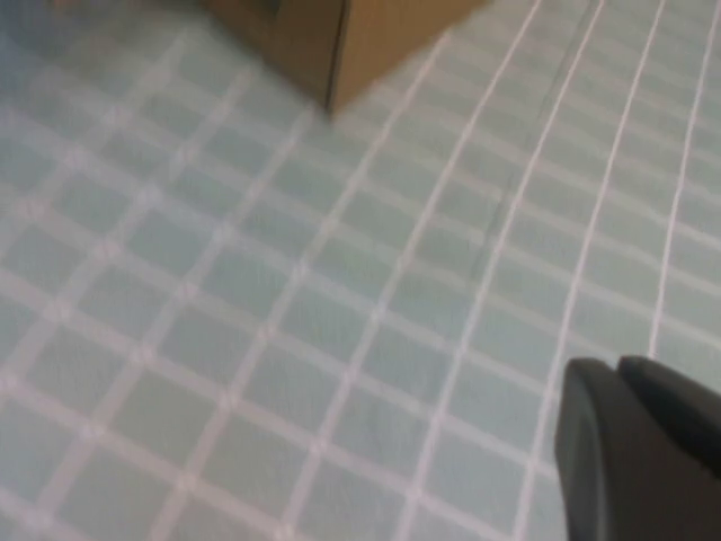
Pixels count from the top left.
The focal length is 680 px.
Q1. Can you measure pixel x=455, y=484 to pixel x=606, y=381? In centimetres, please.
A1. approx 22.3 centimetres

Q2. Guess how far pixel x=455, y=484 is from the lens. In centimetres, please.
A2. Depth: 31.2 centimetres.

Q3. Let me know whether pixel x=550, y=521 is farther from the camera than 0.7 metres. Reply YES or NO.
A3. NO.

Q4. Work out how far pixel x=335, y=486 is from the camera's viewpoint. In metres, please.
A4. Looks like 0.306 metres.

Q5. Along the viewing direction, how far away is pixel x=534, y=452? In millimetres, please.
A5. 325 millimetres, roughly.

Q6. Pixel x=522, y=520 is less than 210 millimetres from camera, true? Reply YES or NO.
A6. NO.

